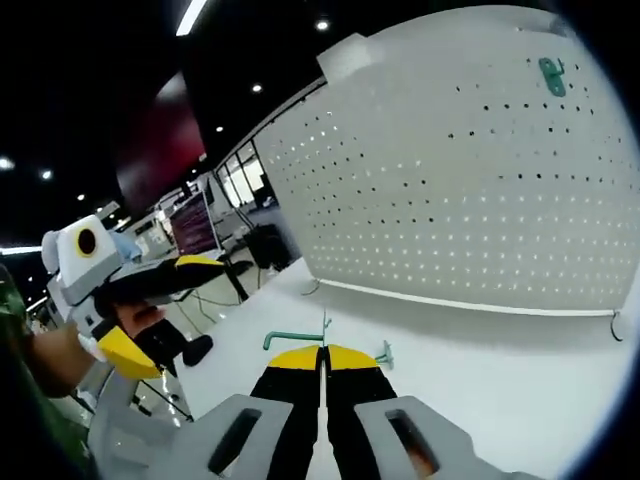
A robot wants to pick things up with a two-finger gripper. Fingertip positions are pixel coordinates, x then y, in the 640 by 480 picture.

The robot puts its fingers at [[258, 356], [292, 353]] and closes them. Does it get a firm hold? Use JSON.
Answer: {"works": true}

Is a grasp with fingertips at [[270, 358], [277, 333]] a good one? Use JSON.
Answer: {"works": false, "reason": "finger_hits_object"}

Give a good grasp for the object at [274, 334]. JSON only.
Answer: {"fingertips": [[272, 347], [323, 343]]}

